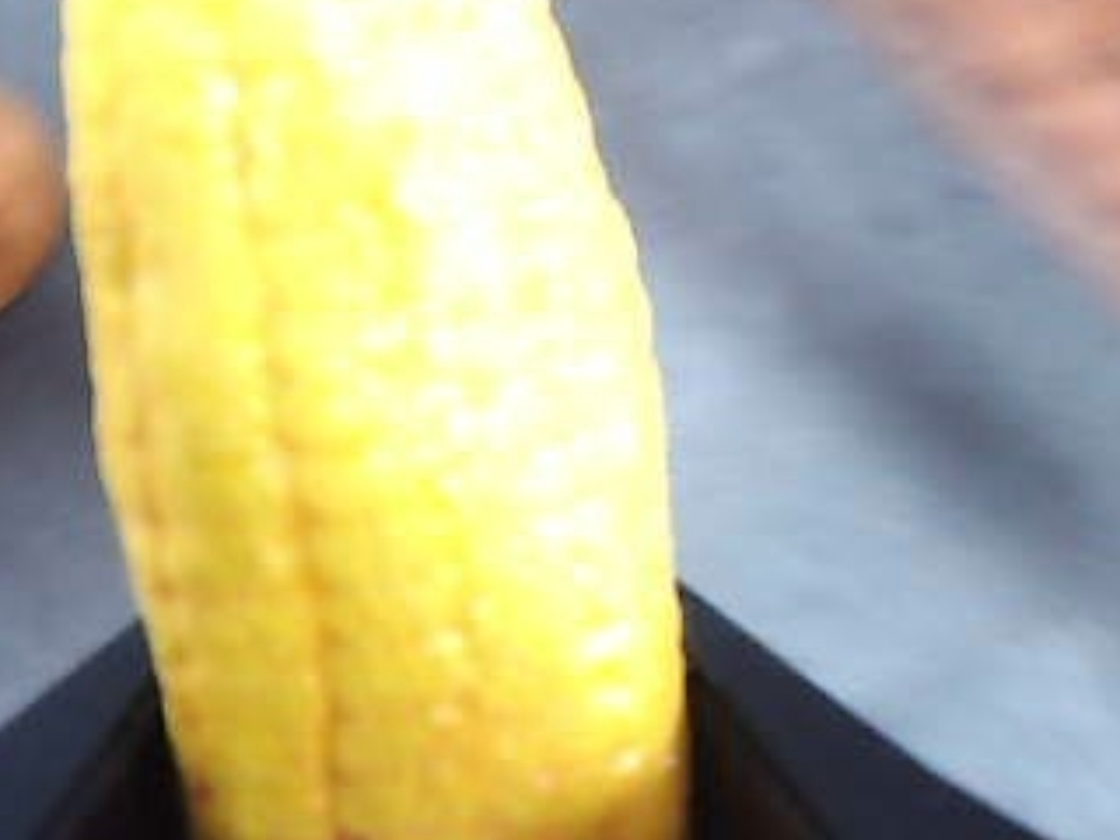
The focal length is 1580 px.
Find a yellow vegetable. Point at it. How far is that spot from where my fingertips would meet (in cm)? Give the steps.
Where the fingertips would meet: at (431, 635), depth ~ 13.3 cm
Yellow vegetable: at (379, 397), depth ~ 10.8 cm
Forward = object depth - fingertip depth = 10.8 - 13.3 = -2.5 cm
Right of the fingertips ~ -0.4 cm
Down from the fingertips ~ -2.1 cm
Distance = sqrt(forward**2 + right**2 + down**2) = sqrt((-2.5)**2 + (-0.4)**2 + (-2.1)**2) = 3.3 cm
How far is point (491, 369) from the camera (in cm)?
11.0
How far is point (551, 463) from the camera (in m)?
0.112
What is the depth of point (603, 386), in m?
0.114
